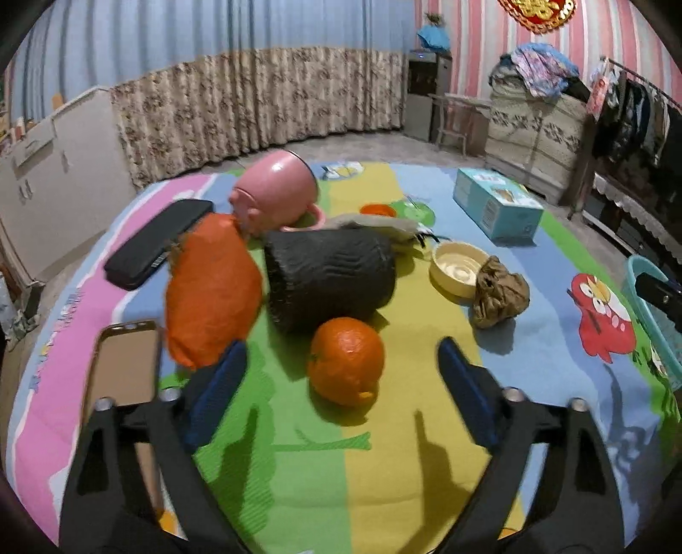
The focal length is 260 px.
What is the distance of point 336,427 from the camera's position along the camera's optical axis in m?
0.126

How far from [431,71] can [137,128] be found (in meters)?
2.682

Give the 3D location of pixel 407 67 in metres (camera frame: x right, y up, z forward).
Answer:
(0.719, 2.198, 2.147)

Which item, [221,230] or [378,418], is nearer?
[378,418]

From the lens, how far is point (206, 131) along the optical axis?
5.609 ft

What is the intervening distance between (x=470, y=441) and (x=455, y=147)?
2.737 meters

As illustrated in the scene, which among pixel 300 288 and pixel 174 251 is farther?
pixel 174 251

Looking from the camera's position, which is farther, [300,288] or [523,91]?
[523,91]

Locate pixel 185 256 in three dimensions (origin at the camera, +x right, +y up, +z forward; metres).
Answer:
(-0.106, 0.010, 0.157)

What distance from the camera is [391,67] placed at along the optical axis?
214.6 cm

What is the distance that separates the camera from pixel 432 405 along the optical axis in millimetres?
133

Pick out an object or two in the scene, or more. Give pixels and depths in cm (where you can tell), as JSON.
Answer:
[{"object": "phone", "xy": [122, 362]}, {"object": "black case", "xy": [158, 243], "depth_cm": 23.6}, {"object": "crumpled brown paper ball", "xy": [500, 292], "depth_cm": 14.9}, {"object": "pink mug", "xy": [277, 191], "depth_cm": 23.1}, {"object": "orange plastic bag", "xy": [211, 294], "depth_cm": 15.6}, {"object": "cream bowl", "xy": [458, 266], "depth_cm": 22.1}]

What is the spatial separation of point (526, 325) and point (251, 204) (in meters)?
0.259

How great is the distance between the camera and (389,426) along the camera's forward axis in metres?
0.125

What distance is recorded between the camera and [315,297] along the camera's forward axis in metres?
0.134

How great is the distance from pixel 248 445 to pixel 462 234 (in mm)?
272

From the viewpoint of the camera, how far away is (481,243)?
9.94 inches

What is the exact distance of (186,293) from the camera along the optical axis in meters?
0.149
